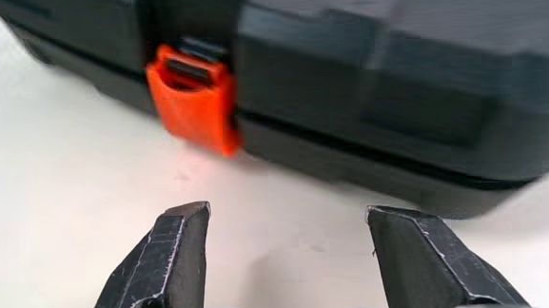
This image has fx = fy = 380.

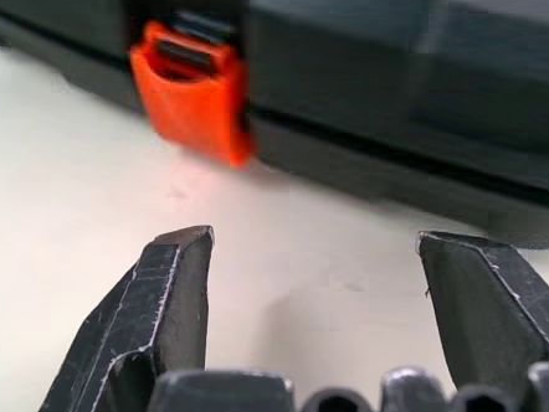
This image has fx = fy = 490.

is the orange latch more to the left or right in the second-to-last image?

Left

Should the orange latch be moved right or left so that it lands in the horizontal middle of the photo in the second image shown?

Right

